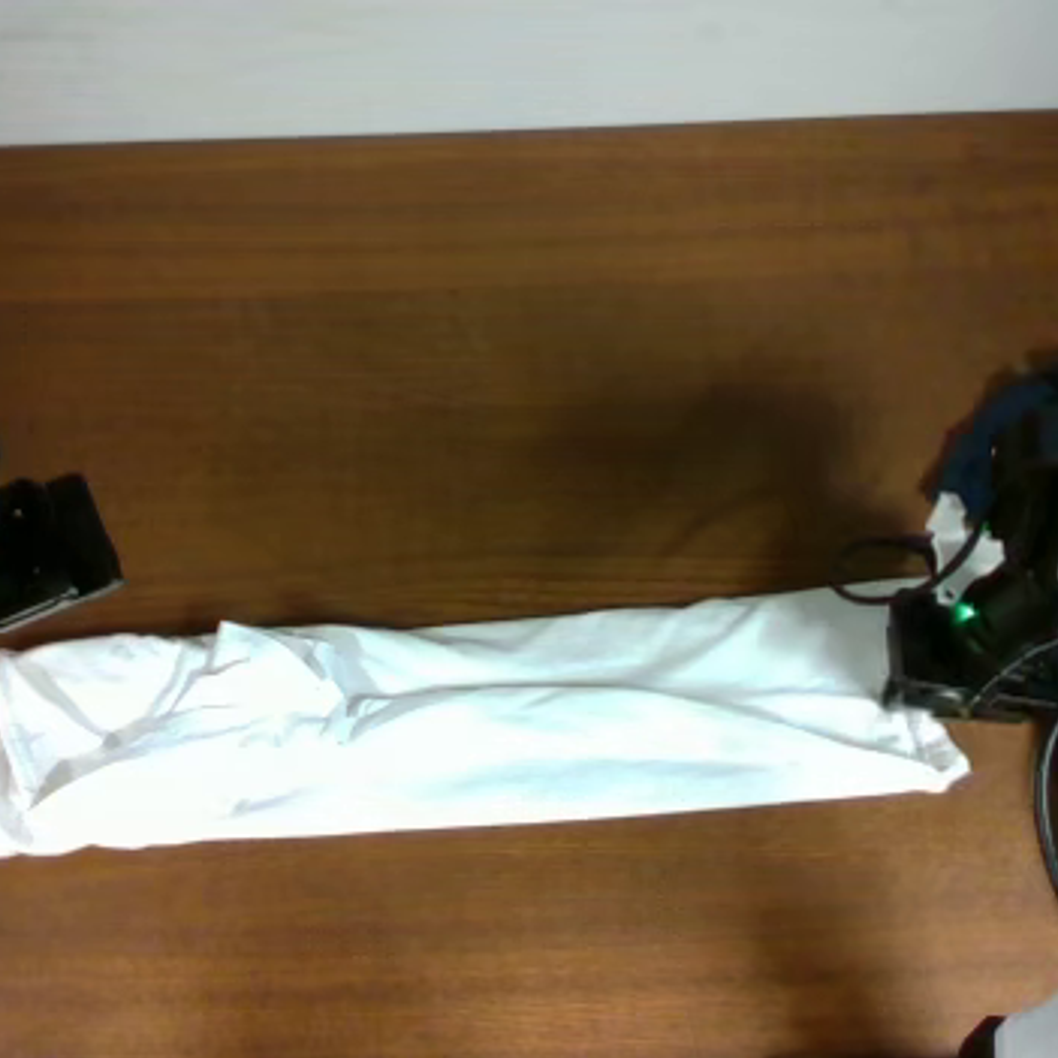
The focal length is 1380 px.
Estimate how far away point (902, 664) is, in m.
0.828
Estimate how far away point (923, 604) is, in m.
0.850
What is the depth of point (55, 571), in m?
0.696
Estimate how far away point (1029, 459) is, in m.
0.784
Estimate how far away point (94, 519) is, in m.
0.719
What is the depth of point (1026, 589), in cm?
75.4
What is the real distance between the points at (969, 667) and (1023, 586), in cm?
8.1
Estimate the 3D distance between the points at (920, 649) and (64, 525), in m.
0.501
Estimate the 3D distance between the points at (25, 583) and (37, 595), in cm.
0.9
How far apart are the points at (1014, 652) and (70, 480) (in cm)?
53.6
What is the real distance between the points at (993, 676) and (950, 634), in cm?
3.4
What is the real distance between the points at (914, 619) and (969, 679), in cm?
4.8
